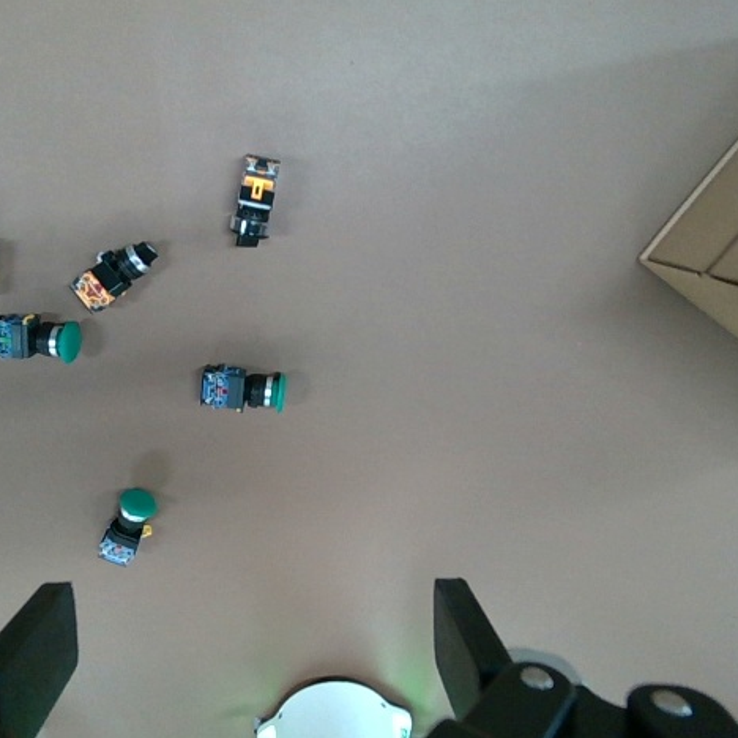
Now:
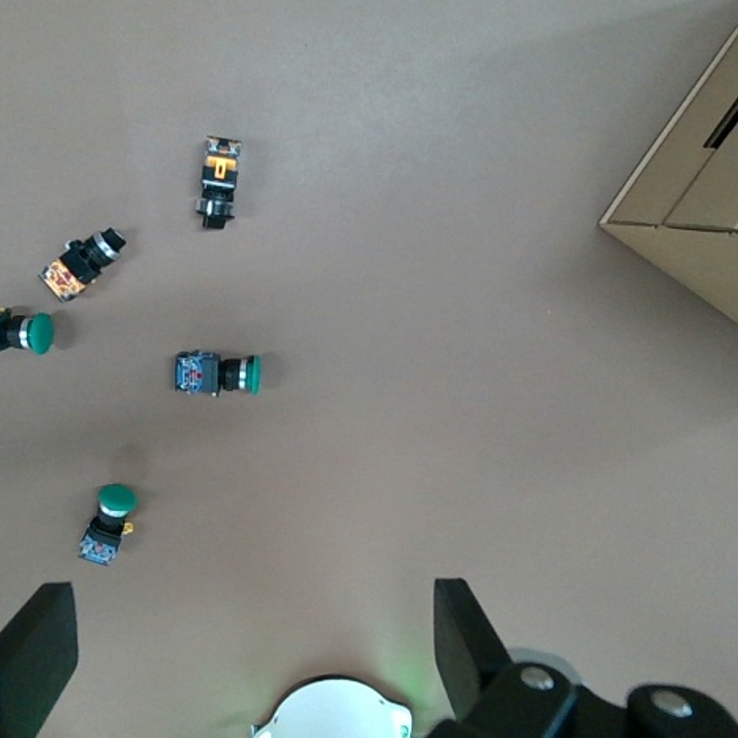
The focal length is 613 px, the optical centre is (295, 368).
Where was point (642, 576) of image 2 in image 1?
[649, 602]
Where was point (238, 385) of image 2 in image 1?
[263, 402]
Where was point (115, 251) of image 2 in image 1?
[147, 265]
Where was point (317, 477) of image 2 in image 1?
[335, 491]
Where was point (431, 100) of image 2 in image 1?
[477, 125]
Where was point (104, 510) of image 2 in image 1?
[125, 514]
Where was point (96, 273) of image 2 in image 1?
[127, 285]
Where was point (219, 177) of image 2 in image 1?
[256, 198]
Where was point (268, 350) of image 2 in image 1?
[295, 368]
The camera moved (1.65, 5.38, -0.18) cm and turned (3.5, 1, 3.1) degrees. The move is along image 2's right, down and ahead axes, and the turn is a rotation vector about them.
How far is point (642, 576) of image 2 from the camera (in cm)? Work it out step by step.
Same point in image 1: (649, 602)
Lens distortion: small
Corrected for the turn = (649, 602) rotated by (-3.5, -1, -3.1) degrees = (657, 624)
Parallax in y = 624 - 576 = 48 px
Pixels from centre = 624 - 368 = 256 px
Depth = (focal length * move down - pixels from centre * move ahead) / parallax = (613 * 5.38 - 256 * (-0.18)) / 48 = (3297.94 - (-46.08)) / 48 = 3344.02 / 48 = 69.7 cm
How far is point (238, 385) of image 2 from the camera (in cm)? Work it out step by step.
Same point in image 1: (263, 402)
Lens distortion: small
Corrected for the turn = (263, 402) rotated by (-3.5, -1, -3.1) degrees = (255, 442)
Parallax in y = 442 - 385 = 57 px
Pixels from centre = 442 - 368 = 74 px
Depth = (focal length * move down - pixels from centre * move ahead) / parallax = (613 * 5.38 - 74 * (-0.18)) / 57 = (3297.94 - (-13.32)) / 57 = 3311.26 / 57 = 58.1 cm
